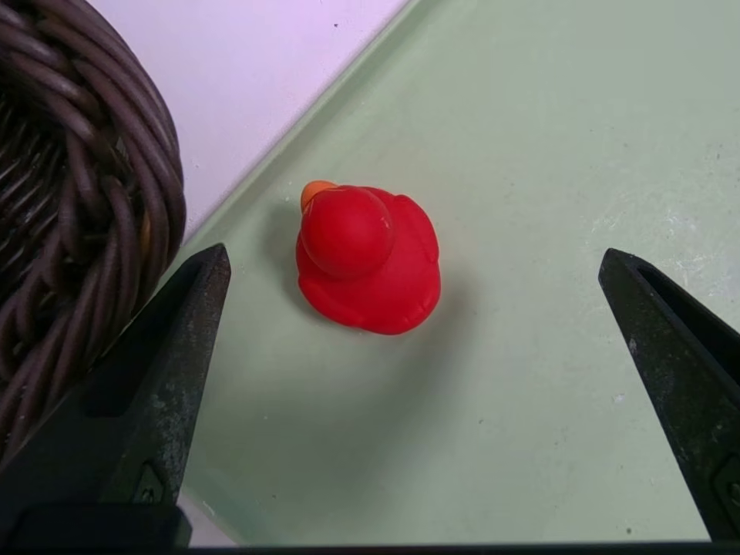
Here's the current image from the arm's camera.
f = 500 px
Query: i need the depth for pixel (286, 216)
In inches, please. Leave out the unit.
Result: 7.0
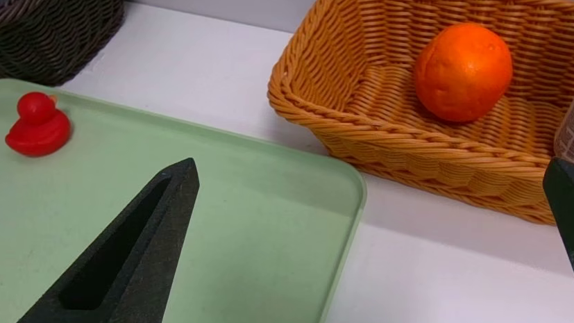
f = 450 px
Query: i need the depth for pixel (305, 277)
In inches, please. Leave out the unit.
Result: 12.0
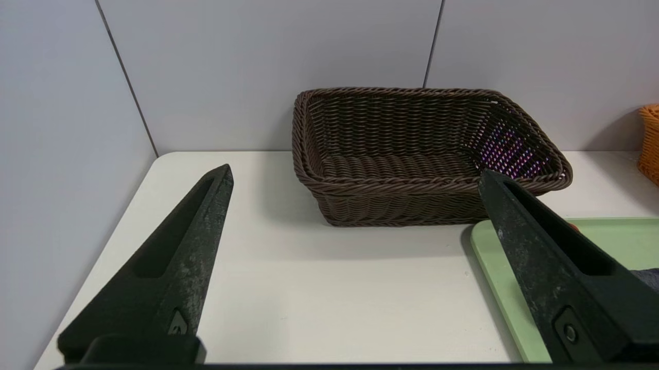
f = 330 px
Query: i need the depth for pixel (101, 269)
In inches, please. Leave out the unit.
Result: 14.1
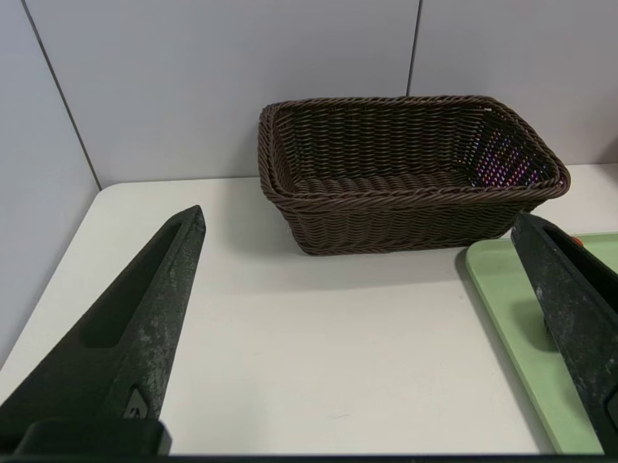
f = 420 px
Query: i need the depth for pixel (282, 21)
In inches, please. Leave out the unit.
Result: 17.5
